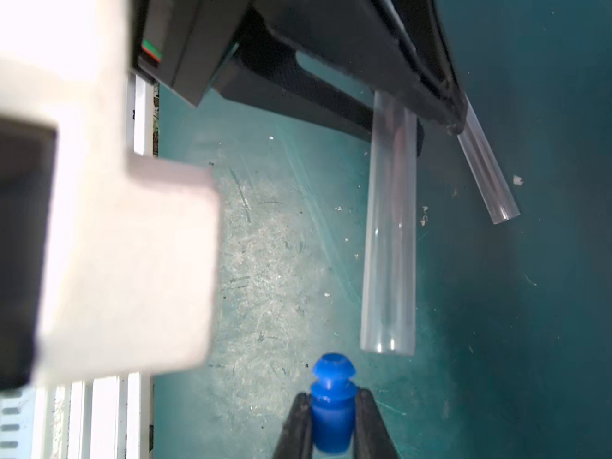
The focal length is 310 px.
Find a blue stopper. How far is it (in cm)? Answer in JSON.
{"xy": [331, 408], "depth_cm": 8.5}
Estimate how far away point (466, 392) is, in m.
0.184
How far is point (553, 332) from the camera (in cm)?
18.1
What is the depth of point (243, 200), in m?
0.232
